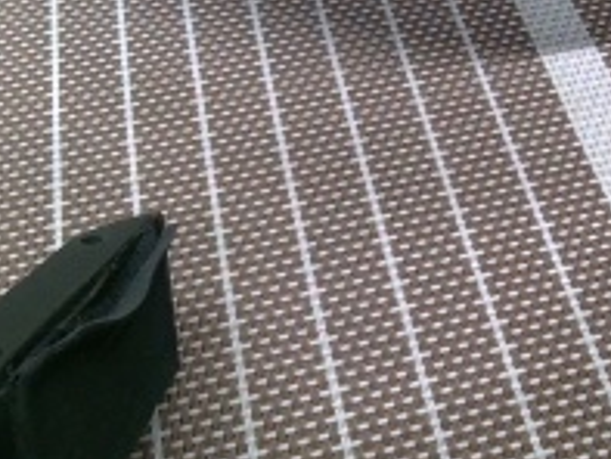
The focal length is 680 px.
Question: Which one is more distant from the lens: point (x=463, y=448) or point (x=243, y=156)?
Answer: Point (x=243, y=156).

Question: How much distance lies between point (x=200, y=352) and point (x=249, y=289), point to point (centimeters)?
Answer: 1.2 cm.

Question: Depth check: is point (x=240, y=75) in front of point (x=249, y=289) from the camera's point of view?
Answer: No.

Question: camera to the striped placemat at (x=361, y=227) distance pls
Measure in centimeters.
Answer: 11.0 cm.

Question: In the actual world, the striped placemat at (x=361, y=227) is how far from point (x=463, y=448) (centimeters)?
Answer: 3.8 cm.

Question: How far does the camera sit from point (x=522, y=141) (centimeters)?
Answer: 11.4 cm.

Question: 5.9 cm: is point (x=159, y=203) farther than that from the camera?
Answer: Yes.

